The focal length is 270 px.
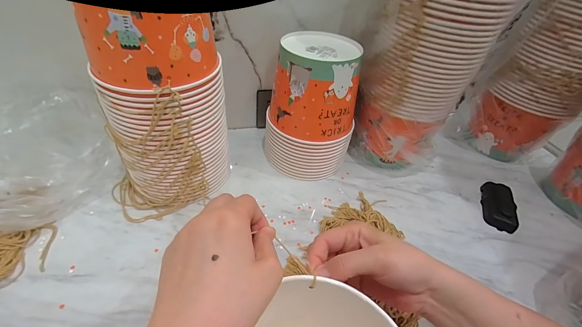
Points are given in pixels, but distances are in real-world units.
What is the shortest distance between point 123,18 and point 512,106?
2.215ft

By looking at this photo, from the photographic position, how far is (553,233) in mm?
486

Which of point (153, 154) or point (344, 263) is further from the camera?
point (153, 154)

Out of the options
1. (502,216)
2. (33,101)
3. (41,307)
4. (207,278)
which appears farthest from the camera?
(502,216)

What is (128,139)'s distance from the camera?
0.360 m

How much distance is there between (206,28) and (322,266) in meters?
0.296

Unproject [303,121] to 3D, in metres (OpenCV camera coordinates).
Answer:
(0.021, -0.068, 0.436)

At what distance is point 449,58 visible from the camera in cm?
38.5

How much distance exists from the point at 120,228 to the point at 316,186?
12.83 inches

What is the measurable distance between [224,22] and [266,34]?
77 millimetres

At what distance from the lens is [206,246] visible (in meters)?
0.182

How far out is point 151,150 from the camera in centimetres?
36.1

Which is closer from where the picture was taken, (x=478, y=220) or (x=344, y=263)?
(x=344, y=263)

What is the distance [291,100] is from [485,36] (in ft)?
0.933

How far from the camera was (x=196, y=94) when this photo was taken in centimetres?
34.0

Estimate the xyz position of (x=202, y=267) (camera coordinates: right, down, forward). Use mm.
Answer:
(-57, 67, 175)

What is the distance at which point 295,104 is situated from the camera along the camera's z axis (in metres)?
0.427

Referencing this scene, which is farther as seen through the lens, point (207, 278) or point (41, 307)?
point (41, 307)

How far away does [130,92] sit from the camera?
1.009 feet

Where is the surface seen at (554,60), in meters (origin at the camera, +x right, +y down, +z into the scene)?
(0.464, -0.181, 0.476)

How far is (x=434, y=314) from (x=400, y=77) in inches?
13.05

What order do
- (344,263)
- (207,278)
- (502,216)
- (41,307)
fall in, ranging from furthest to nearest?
(502,216), (41,307), (344,263), (207,278)

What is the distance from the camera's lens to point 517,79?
526 millimetres
